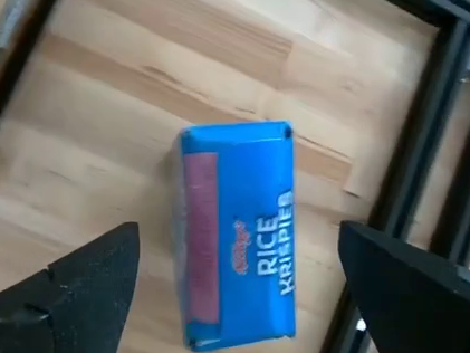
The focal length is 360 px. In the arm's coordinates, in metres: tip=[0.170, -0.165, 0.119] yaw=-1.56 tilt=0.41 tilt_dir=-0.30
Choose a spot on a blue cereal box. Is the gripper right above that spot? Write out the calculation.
Blue cereal box: pixel (232, 222)
Where the gripper would land: (239, 232)
Error right in the image: about -0.002 m
Error up in the image: about 0.003 m
Image right, in the arm's axes = (cos(yaw), sin(yaw)) = (cos(-1.56), sin(-1.56)) = (0.011, -1.000)
Image up, in the arm's axes = (-sin(yaw), cos(yaw)) = (1.000, 0.011)
Move = error right * image right + error up * image up = -0.002 * (0.011, -1.000) + 0.003 * (1.000, 0.011) = (0.003, 0.002) m
Goal = tip + move = (0.170, -0.165) + (0.003, 0.002) = (0.173, -0.163) m
Length of the move = sqrt(0.003^2 + 0.002^2) = 0.004 m
Lined up (within 0.02 m)? 0.004 < 0.02, so yes
